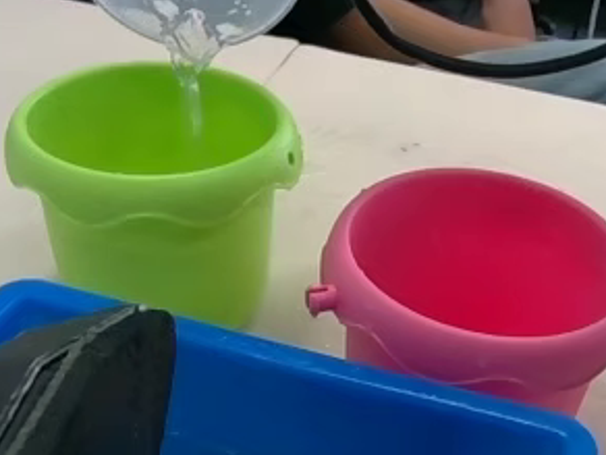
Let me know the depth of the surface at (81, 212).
30.8 cm
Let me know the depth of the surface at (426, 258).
32.2 cm
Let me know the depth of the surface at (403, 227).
31.4 cm
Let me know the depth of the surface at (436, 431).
23.2 cm
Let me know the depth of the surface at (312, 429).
24.6 cm
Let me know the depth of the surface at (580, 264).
29.9 cm
